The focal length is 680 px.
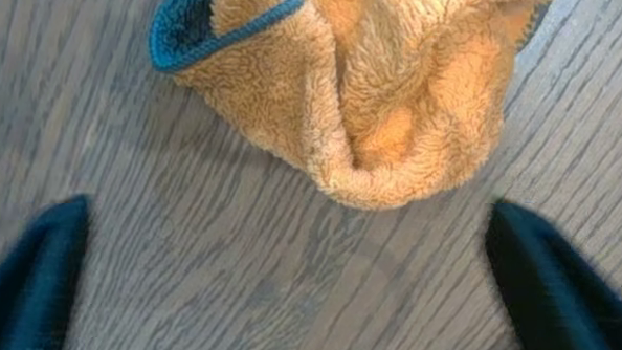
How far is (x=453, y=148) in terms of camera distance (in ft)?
0.758

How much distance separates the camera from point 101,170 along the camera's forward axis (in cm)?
29.0

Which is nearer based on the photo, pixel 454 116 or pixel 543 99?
pixel 454 116

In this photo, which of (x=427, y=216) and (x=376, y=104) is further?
(x=427, y=216)

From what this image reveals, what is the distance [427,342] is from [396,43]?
0.162m

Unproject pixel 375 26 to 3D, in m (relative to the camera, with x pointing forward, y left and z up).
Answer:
(0.212, -0.018, 0.044)

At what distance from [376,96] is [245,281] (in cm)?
12.4

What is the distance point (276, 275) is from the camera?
1.003ft

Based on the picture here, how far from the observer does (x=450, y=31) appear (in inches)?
8.16

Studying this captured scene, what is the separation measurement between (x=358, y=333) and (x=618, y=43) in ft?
0.522

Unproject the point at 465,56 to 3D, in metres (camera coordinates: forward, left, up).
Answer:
(0.219, -0.046, 0.036)

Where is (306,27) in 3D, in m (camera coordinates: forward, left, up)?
(0.219, 0.003, 0.046)

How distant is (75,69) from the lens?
274mm

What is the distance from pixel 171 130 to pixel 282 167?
49 millimetres

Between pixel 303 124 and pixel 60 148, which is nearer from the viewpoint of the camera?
pixel 303 124

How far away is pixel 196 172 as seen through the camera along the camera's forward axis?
0.290 meters

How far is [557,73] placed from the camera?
27.5 cm

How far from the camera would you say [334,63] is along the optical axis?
0.732ft

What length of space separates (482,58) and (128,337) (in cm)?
20.8

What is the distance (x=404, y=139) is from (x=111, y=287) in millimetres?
160

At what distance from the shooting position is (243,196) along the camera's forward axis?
29.2cm
